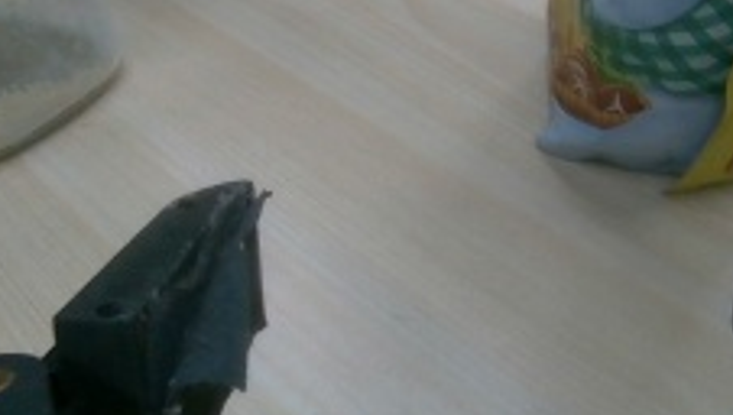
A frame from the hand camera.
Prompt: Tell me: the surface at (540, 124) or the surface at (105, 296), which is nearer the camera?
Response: The surface at (105, 296)

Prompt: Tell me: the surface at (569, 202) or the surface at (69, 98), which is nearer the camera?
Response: The surface at (569, 202)

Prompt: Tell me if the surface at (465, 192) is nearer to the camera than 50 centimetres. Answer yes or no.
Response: Yes

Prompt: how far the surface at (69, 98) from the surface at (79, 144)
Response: 1.6 centimetres

